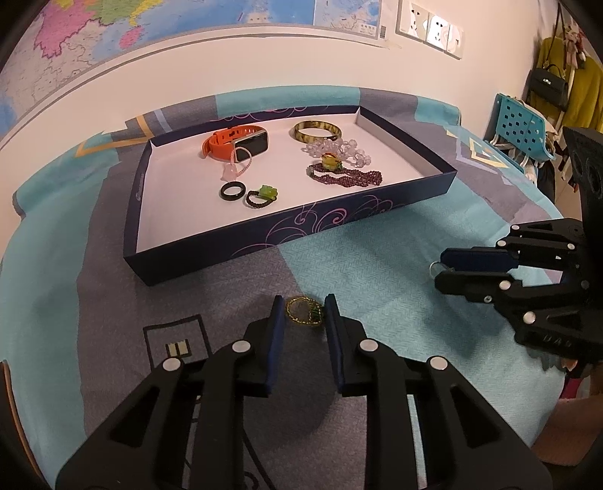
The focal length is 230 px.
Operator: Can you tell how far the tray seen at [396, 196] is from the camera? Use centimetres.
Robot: 17.8 cm
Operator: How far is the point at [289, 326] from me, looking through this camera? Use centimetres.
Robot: 12.4 cm
